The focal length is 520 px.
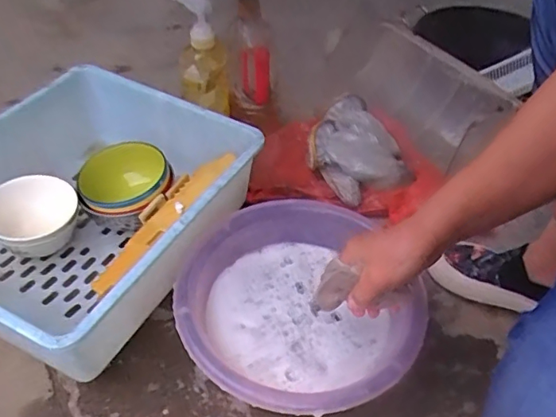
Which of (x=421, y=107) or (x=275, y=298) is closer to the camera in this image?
(x=275, y=298)

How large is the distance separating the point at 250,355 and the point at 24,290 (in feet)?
1.014

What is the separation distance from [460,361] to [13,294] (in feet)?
1.919

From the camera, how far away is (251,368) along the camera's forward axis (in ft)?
2.010

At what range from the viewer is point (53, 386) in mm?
628

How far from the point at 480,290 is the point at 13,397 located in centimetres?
61.1

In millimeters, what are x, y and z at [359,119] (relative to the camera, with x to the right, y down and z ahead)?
(142, -153, 907)

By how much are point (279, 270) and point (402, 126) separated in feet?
1.343

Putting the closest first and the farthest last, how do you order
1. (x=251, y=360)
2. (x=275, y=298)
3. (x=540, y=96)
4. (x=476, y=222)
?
1. (x=540, y=96)
2. (x=476, y=222)
3. (x=251, y=360)
4. (x=275, y=298)

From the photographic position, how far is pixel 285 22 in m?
1.095

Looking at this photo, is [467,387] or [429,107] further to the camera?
[429,107]

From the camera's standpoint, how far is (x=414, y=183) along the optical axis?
32.57 inches

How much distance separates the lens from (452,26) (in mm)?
1089

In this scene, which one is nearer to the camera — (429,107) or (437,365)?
(437,365)

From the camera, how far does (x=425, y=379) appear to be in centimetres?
65.5

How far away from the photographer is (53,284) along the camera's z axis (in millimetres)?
694

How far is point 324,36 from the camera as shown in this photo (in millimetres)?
1226

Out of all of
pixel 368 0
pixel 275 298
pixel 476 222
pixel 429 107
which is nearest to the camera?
pixel 476 222

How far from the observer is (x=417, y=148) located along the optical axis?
0.935m

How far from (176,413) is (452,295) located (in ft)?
1.329

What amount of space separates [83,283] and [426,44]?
0.777 m

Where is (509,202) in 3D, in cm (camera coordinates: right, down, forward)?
(20.8, -0.5, 46.3)

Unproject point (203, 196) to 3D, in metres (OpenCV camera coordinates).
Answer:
(-0.090, -0.014, 0.632)
